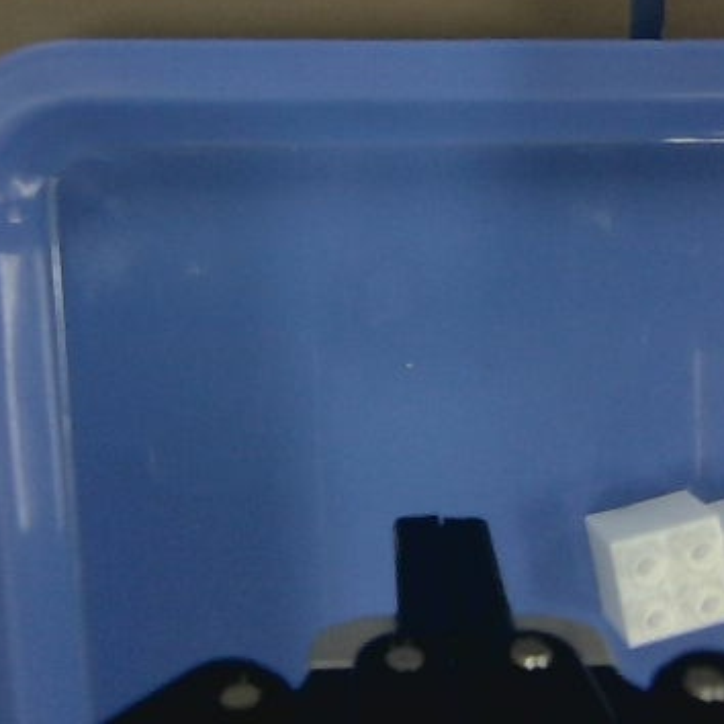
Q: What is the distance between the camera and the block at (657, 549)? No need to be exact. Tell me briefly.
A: The distance from the camera to the block at (657, 549) is 26 centimetres.
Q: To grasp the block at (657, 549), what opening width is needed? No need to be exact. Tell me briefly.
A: Side to side, the width of the block at (657, 549) is about 3 centimetres.
